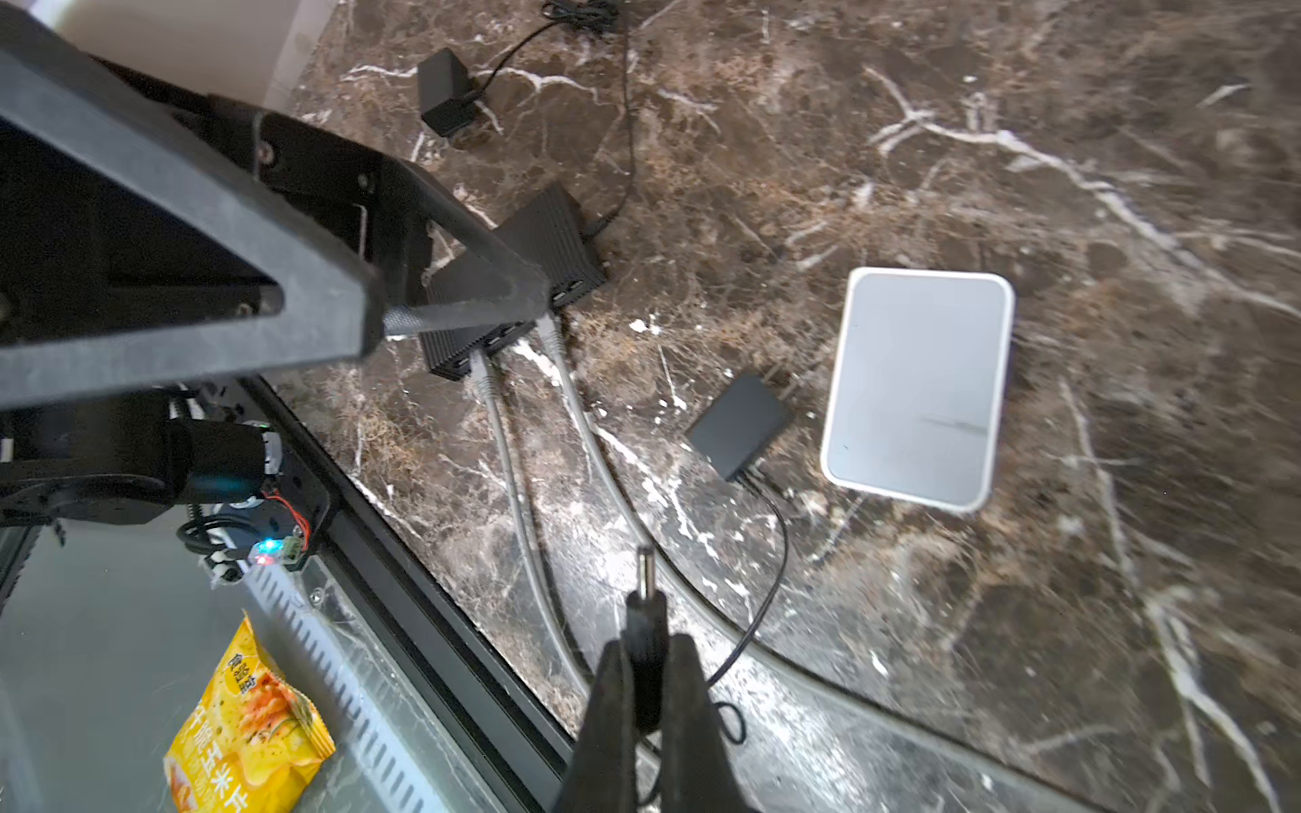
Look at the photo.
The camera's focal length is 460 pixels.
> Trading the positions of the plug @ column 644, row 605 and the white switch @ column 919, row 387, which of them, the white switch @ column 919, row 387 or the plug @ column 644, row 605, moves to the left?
the white switch
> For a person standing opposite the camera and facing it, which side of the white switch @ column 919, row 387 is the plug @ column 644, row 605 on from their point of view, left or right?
right
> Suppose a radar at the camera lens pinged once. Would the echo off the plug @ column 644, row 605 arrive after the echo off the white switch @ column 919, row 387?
no
